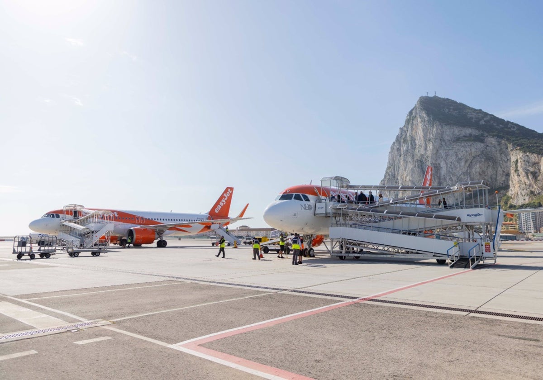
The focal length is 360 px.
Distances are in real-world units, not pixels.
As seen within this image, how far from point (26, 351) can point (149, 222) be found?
137 feet

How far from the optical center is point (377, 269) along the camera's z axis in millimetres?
16188

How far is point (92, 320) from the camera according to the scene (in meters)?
6.58

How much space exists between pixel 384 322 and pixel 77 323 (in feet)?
17.9

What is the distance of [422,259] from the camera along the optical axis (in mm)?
21266

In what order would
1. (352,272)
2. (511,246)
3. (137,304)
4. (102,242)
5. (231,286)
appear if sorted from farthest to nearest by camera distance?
(511,246) > (102,242) > (352,272) > (231,286) > (137,304)

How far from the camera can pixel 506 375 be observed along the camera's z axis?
3.91 m

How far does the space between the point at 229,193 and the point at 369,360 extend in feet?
170

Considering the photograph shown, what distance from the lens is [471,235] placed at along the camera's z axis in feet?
72.5

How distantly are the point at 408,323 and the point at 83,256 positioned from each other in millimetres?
26211

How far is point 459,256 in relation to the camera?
61.9ft

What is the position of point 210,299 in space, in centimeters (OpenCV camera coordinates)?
(-147, 265, 864)

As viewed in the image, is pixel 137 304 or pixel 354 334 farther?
pixel 137 304

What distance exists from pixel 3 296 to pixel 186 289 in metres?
4.58

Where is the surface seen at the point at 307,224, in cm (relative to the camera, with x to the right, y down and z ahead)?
(237, 223, 2327)

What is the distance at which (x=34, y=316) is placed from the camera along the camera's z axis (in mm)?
6805

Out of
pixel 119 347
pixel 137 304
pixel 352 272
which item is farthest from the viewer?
pixel 352 272

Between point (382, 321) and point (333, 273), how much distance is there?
27.2ft

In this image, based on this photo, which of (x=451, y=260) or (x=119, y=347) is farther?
(x=451, y=260)

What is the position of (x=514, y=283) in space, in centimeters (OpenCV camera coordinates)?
(767, 295, 1127)

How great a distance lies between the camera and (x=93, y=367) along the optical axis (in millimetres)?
4223

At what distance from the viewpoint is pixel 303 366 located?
167 inches

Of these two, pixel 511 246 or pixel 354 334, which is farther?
pixel 511 246
